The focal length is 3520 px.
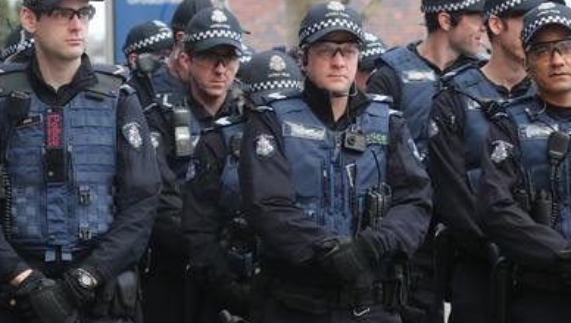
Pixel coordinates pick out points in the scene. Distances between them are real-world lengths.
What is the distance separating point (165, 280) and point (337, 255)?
3.72 meters

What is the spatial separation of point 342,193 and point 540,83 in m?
1.04

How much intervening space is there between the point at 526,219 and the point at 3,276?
212 centimetres

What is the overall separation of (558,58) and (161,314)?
3274 mm

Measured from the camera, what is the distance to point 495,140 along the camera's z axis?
538 inches

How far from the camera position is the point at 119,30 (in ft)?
106

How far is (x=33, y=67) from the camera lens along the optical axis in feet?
42.7

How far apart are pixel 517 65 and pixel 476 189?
904 millimetres

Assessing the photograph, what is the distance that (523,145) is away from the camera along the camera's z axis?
44.6 ft

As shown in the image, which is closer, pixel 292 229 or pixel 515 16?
pixel 292 229

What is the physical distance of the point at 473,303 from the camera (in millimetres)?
14931

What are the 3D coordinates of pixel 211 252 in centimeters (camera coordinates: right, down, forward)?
(-32, 39, 1496)

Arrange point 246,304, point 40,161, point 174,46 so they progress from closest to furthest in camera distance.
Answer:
point 40,161 < point 246,304 < point 174,46

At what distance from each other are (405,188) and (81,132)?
51.8 inches

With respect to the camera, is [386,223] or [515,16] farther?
[515,16]

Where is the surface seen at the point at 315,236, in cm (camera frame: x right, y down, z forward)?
(11, 27, 1280)

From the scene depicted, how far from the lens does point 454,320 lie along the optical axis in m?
15.1

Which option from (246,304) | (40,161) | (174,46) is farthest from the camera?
(174,46)

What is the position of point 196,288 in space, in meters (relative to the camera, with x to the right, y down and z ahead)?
(-0.40, 0.57, 15.83)

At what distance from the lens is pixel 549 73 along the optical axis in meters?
13.6

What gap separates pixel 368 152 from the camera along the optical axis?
1326 cm

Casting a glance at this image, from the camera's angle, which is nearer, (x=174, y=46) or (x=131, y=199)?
(x=131, y=199)

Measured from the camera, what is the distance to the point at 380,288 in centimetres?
1303
